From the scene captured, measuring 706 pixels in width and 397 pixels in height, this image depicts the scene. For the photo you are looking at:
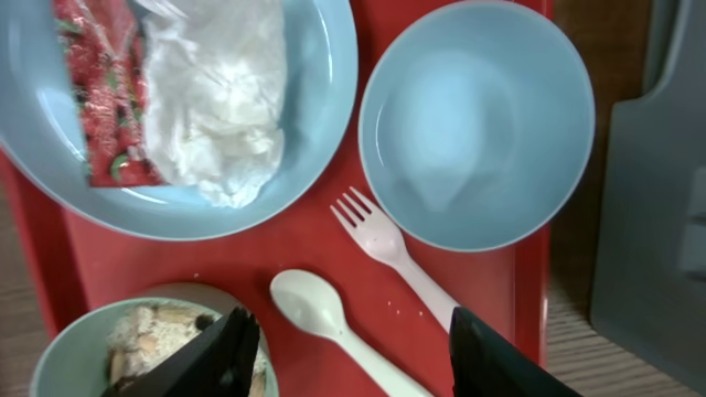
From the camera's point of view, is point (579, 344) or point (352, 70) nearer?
point (352, 70)

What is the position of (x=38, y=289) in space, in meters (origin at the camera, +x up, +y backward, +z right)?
(-0.050, -0.197, -0.176)

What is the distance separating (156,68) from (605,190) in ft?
0.90

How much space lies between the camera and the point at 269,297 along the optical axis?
226mm

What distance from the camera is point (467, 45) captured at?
191 millimetres

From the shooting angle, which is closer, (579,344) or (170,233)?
(170,233)

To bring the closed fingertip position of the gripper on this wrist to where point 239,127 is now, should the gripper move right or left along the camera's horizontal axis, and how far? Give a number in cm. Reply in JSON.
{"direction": "left", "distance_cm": 5.5}

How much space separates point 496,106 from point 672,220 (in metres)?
0.12

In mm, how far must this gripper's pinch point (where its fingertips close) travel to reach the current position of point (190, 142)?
121

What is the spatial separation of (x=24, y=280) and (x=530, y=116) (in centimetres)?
31.2

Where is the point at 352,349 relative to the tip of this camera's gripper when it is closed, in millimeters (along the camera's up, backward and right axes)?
(-62, -134, 0)

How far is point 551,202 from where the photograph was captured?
0.613 ft

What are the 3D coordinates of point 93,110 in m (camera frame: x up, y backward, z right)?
(0.047, -0.188, -0.139)

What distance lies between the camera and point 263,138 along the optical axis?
180 mm

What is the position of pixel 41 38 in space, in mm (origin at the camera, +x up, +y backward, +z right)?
(83, -183, -161)

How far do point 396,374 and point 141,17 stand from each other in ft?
0.83

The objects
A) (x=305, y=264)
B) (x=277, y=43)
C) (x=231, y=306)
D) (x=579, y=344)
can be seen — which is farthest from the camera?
(x=579, y=344)

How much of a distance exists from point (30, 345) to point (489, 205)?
0.29 meters

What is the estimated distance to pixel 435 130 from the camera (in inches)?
8.47

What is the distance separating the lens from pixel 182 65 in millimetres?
159

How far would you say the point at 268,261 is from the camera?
0.727 feet

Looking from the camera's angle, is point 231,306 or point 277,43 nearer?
point 277,43

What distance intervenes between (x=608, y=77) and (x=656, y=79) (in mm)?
27

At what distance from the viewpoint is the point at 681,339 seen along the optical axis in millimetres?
197

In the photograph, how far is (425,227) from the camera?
0.20 metres

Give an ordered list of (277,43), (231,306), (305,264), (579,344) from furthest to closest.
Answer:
(579,344), (305,264), (231,306), (277,43)

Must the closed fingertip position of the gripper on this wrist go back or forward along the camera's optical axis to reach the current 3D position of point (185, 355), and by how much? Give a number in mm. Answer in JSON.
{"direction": "back", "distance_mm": 29}
